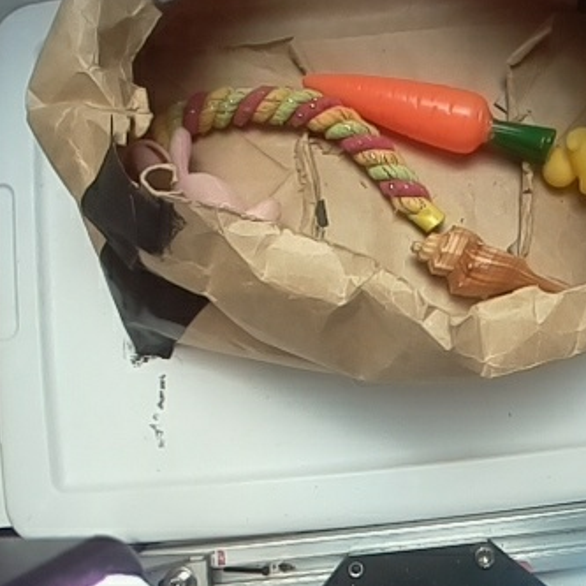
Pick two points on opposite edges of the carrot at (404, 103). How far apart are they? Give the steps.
Real size ≈ 12.1 cm
Edge pixels: (317, 74), (548, 151)
Apparent size = √((548 - 317)² + (151 - 74)²) = 243 px
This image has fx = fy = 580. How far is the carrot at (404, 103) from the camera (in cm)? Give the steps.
Depth = focal length · real size / apparent size = 580 · 12.1 / 243 = 28.9 cm
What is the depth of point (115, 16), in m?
0.212
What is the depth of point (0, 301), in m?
0.299
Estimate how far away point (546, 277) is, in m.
0.289
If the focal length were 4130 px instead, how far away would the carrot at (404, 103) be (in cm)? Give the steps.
Depth = focal length · real size / apparent size = 4130 · 12.1 / 243 = 205.7 cm
